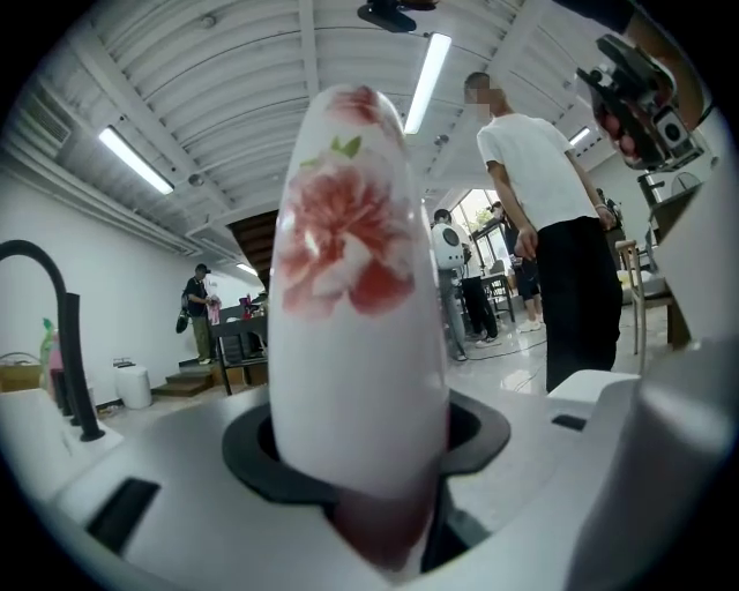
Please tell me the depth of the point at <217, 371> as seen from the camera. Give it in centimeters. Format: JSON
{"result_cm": 202.0}
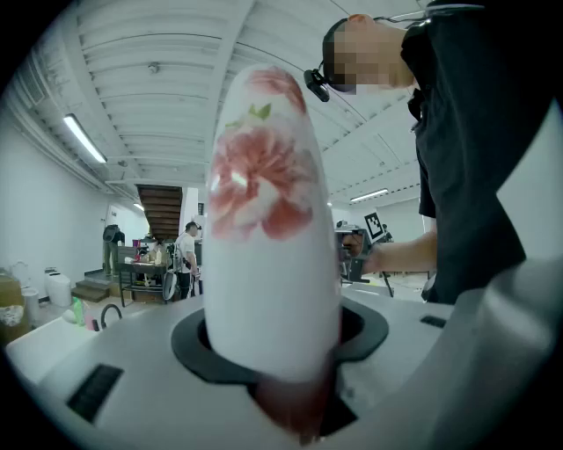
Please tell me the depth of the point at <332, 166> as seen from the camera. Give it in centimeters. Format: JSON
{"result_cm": 265.1}
